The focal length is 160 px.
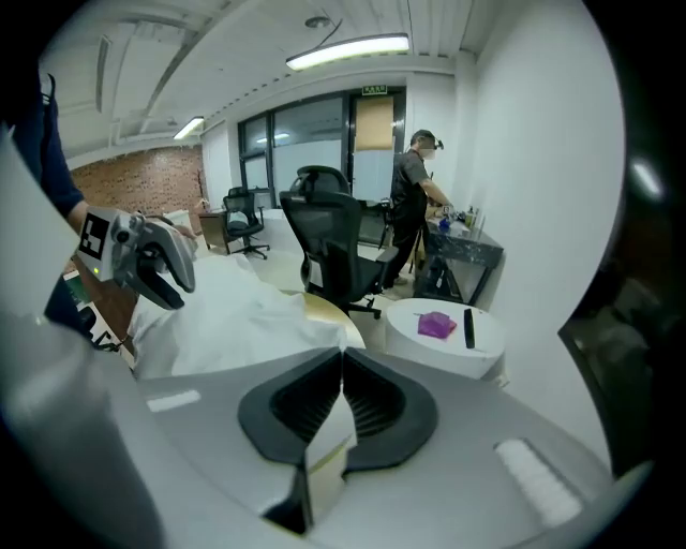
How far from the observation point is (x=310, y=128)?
2.283m

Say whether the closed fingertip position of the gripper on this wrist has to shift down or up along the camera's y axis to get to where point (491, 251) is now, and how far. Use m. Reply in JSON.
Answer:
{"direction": "up", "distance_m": 0.163}

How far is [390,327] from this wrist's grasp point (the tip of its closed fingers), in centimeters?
80.1

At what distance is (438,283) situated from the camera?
120.1 centimetres

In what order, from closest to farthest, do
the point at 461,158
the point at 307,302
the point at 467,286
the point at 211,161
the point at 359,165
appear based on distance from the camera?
the point at 307,302 → the point at 467,286 → the point at 461,158 → the point at 359,165 → the point at 211,161

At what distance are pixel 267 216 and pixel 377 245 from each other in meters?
2.032

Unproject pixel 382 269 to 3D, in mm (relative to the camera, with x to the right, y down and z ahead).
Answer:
(238, 4, 1007)

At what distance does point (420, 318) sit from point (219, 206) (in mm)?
4942

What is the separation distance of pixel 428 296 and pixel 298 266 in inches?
66.81

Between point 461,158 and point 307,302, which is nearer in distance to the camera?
point 307,302

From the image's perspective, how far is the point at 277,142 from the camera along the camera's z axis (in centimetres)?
260.5

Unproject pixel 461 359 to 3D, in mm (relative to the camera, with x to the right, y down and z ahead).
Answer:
(532, 413, 585)

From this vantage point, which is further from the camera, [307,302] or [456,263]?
[456,263]

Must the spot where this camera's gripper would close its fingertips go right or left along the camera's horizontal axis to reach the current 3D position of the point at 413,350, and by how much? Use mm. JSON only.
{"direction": "right", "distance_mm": 347}

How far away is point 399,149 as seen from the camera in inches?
79.81

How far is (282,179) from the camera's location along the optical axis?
293.5cm

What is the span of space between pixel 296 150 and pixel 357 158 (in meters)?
1.205

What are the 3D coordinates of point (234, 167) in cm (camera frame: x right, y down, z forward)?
(-253.3, -233.0, 293.9)

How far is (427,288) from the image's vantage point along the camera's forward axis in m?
1.210

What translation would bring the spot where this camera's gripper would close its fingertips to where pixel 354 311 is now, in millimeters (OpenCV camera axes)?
(99, 346, 1383)

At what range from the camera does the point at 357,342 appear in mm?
433

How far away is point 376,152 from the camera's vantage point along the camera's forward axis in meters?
2.172

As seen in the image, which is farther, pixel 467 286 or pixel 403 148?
pixel 403 148

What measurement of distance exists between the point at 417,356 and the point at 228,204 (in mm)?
3096

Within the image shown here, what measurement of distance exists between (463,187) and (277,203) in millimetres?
3408

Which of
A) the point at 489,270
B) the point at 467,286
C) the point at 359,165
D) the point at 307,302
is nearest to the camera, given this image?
the point at 307,302

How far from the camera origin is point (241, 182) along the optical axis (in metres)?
3.259
